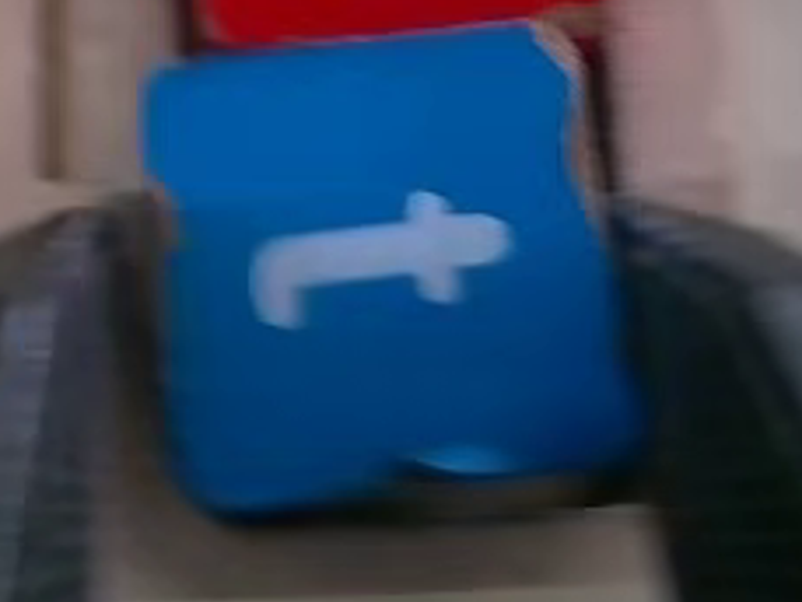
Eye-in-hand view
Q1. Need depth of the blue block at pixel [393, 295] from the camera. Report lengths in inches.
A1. roughly 3.6 in

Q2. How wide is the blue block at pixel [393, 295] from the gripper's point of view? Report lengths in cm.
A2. roughly 2.9 cm

